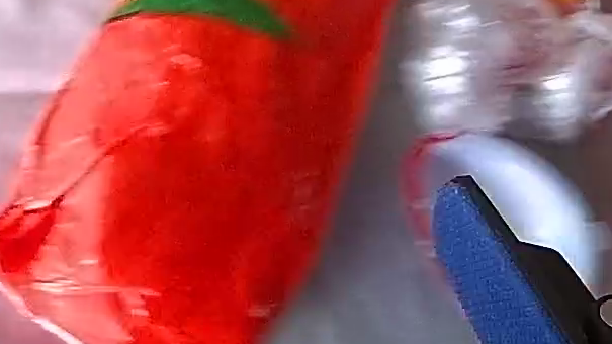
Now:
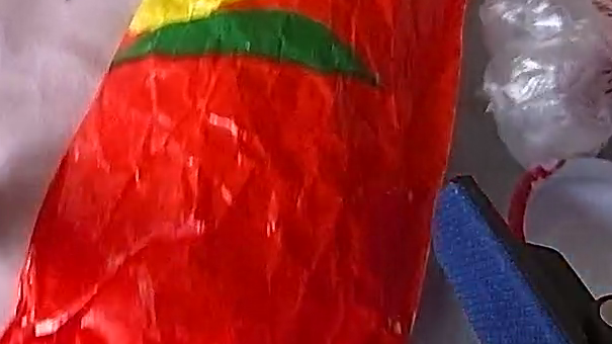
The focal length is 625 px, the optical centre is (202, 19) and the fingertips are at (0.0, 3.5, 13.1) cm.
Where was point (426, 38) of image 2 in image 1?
[354, 24]
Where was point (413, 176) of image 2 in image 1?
[330, 122]
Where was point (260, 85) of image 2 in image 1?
[218, 38]
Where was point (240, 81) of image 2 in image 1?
[203, 33]
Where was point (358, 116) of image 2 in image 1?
[290, 70]
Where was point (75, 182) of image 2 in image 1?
[69, 101]
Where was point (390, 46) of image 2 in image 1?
[323, 25]
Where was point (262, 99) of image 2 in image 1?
[218, 48]
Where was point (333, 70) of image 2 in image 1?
[275, 36]
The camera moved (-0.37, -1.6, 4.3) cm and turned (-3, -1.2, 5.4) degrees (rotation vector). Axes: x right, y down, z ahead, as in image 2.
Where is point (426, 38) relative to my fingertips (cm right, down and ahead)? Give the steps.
Same point in image 1: (354, 24)
Lens distortion: too large to triangulate
Depth by eye ≈ 13.2 cm
Right of the camera ≈ 5.0 cm
Down from the camera ≈ 0.4 cm
Offset = (right, down, depth) − fingertips = (5.0, 0.4, 13.2) − (0.0, 3.5, 13.1) = (5.0, -3.1, 0.1) cm
Between the fingers? no
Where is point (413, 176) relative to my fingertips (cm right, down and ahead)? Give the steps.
Same point in image 1: (330, 122)
Lens distortion: significant, but it mostly cancels in the depth
Corrected for the turn = (330, 122) rotated by (3, 1.2, -5.4) degrees = (350, 76)
Parallax in y = 76 − 176 = -100 px
Pixels from centre = 76 − 19 = 57 px
Depth = (focal length × move down − pixels from centre × move ahead) ÷ parallax = (625 × (-1.6) − 57 × 4.3) ÷ (-100) = (-1000 − 245.1) ÷ (-100) = -1245.1 ÷ (-100) = 12.5 cm
Right of the camera ≈ 4.5 cm
Down from the camera ≈ 3.3 cm
Offset = (right, down, depth) − fingertips = (4.5, 3.3, 12.5) − (0.0, 3.5, 13.1) = (4.5, -0.2, -0.6) cm
Between the fingers? maybe
